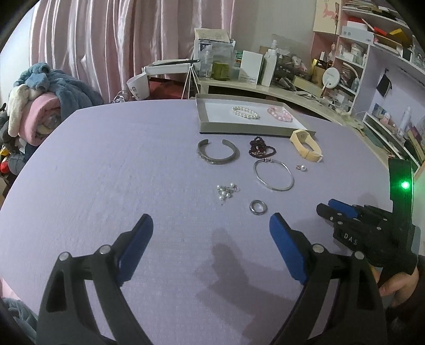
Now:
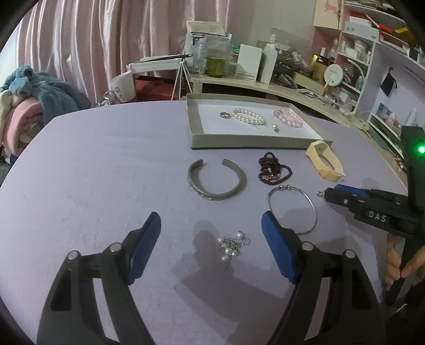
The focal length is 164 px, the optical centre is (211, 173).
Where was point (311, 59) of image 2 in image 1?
[311, 63]
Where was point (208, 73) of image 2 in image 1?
[214, 76]
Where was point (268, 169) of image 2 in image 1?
[256, 147]
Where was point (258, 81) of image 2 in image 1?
[259, 84]
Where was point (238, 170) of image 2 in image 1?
[234, 147]
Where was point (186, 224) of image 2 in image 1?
[195, 177]
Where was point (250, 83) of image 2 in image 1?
[252, 86]
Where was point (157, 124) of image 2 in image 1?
[172, 116]
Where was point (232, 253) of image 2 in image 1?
[227, 194]
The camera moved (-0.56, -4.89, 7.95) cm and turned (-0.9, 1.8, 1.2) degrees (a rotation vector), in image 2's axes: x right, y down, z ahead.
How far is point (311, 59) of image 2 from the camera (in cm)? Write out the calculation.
Same point in image 1: (311, 63)
Lens distortion: too large to triangulate
Estimated depth ≈ 84.2 cm
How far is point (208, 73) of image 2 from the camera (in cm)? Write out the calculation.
Same point in image 1: (214, 76)
Lens distortion: too large to triangulate
Estimated depth ≈ 64.0 cm
